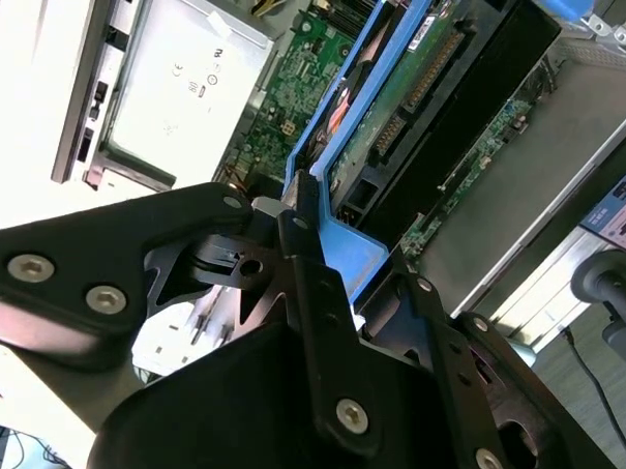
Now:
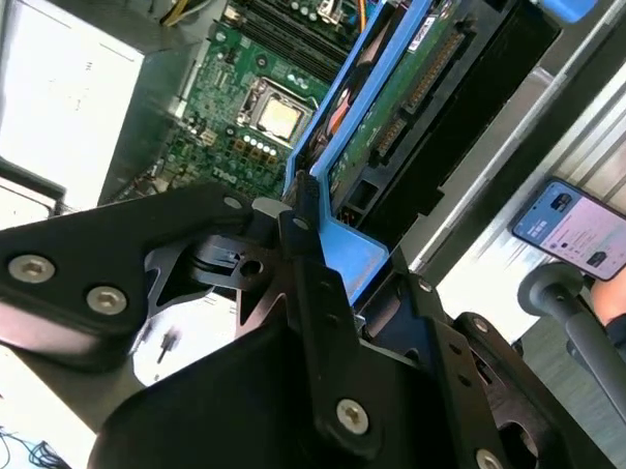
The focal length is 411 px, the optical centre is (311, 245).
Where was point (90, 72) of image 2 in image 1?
[219, 59]
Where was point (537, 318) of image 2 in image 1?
[587, 305]
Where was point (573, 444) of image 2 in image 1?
on the gripper
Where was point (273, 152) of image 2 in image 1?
hidden
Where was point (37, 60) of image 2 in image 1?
[168, 47]
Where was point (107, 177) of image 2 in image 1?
[219, 164]
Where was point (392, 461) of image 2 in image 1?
on the gripper
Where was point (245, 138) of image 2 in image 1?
hidden
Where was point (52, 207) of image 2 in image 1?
hidden
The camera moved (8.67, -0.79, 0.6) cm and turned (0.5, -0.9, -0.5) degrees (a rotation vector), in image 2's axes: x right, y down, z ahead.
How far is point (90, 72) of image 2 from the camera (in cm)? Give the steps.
In image 1: (219, 59)
Lens distortion: small
With the camera's turn undone = (219, 59) rotated by (-0.5, 0.9, 0.5) degrees = (228, 63)
Shift in x = 228 − 90 = 138 px
Pixels from centre = 228 − 311 = -83 px
Depth = (focal length × move right − pixels from centre × move ahead) / shift = (411 × 8.67 − (-83) × 0.6) / 138 = (3563.37 − (-49.8)) / 138 = 3613.17 / 138 = 26.2 cm
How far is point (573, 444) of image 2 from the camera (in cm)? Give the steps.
In image 1: it moves with the camera, so can't triangulate
Depth by eye ≈ 8.7 cm
